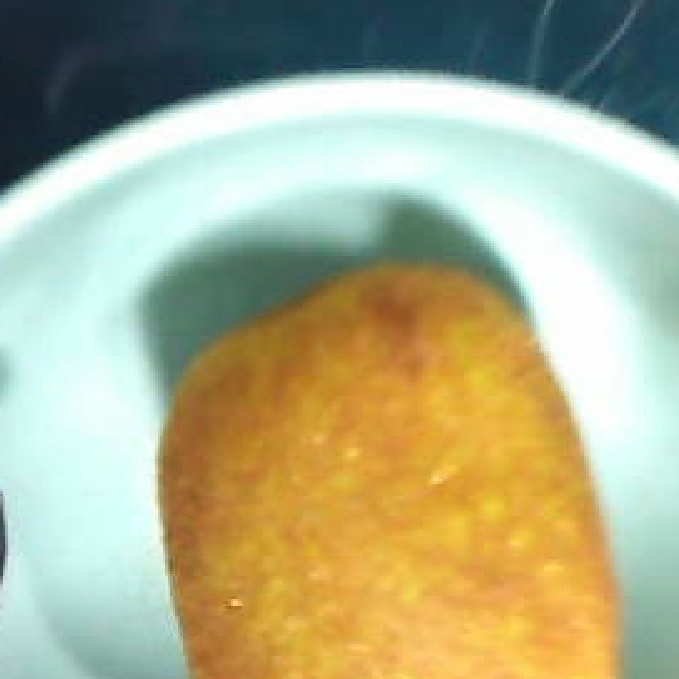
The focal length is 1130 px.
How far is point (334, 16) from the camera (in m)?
0.171
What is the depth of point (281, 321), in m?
0.148
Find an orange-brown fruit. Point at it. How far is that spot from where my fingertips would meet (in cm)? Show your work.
Where the fingertips would meet: pixel (391, 510), depth ≈ 12.3 cm
Orange-brown fruit: pixel (394, 575), depth ≈ 13.0 cm
Forward = object depth − fingertip depth = 13.0 − 12.3 = 0.7 cm
Right of the fingertips ≈ 0.0 cm
Down from the fingertips ≈ 0.9 cm
Distance = √(forward² + right² + down²) = √(0.7² + 0.0² + 0.9²) = 1.1 cm
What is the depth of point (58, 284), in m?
0.167
